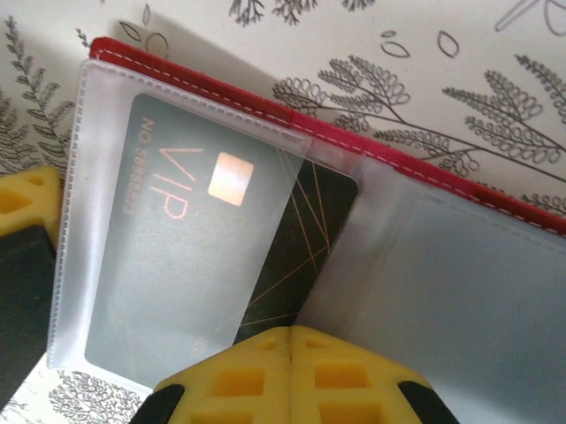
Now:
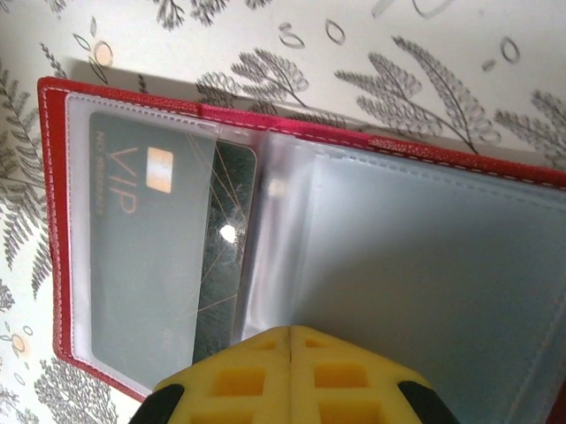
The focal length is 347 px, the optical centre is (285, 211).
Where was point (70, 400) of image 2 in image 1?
[91, 411]
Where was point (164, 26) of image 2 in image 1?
[238, 21]
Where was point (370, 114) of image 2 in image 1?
[479, 135]
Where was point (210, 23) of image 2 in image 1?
[295, 22]
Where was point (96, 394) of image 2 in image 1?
[124, 406]
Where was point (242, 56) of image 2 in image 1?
[333, 62]
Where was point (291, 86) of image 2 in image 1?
[389, 99]
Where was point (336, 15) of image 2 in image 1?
[452, 26]
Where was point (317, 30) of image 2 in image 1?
[427, 41]
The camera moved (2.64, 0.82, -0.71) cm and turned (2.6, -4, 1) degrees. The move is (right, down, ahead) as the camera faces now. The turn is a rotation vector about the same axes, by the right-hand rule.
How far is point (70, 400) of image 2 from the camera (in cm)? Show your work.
In image 1: (91, 411)
Lens distortion: small
Corrected for the turn = (91, 411) rotated by (-2.6, 4, -1) degrees = (120, 428)
Shift in x = 120 - 70 = 50 px
Pixels from centre = 120 - 285 = -165 px
Depth = (focal length * move right - pixels from centre * move ahead) / shift = (347 * 2.64 - (-165) * (-0.71)) / 50 = (916.08 - 117.15) / 50 = 798.93 / 50 = 16.0 cm
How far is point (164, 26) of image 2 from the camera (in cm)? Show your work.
In image 1: (238, 21)
Lens distortion: small
Corrected for the turn = (238, 21) rotated by (-2.6, 4, -1) degrees = (260, 43)
Shift in x = 260 - 164 = 96 px
Pixels from centre = 260 - 285 = -25 px
Depth = (focal length * move right - pixels from centre * move ahead) / shift = (347 * 2.64 - (-25) * (-0.71)) / 96 = (916.08 - 17.75) / 96 = 898.33 / 96 = 9.4 cm
